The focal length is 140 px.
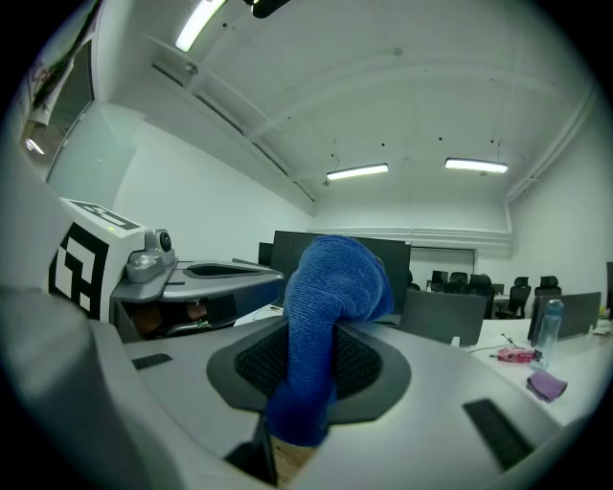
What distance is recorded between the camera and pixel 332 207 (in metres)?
4.123

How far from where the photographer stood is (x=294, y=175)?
3447 mm

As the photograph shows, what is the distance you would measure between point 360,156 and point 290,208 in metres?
2.031

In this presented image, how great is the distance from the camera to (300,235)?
64.7 cm

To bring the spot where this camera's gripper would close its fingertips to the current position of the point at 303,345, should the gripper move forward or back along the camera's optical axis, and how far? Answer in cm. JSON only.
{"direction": "back", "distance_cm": 2.1}

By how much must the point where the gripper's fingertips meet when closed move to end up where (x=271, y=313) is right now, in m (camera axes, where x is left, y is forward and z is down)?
(0.211, 0.675, 0.345)

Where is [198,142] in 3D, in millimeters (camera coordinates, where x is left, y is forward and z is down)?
(1770, 1690, -1656)

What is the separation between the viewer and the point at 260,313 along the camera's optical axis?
2.432 ft

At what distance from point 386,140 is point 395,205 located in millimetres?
1553

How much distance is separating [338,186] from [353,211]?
33.84 inches

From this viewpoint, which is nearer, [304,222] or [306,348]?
[306,348]

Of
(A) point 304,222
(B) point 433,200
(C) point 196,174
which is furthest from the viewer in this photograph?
(A) point 304,222

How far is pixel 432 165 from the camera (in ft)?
7.089

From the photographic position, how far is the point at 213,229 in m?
2.049

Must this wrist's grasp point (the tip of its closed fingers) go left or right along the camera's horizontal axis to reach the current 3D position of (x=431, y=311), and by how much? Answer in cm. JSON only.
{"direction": "right", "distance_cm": 56.0}

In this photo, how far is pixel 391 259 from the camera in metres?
0.528

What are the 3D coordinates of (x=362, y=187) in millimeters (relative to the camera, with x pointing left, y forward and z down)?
(-1424, 3578, -1548)

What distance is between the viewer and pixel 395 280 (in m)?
0.514

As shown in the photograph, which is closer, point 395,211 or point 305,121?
point 305,121

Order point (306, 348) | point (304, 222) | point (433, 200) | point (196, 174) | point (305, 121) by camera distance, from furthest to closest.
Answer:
point (304, 222) > point (433, 200) > point (305, 121) > point (196, 174) > point (306, 348)

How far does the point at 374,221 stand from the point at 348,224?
69.2 cm

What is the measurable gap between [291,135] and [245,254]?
245.2cm

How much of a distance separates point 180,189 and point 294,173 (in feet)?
8.481

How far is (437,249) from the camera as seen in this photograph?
271.0 centimetres

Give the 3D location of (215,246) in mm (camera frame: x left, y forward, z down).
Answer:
(1496, 2093, 22)

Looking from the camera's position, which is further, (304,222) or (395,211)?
(304,222)

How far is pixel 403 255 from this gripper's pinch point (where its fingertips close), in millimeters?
557
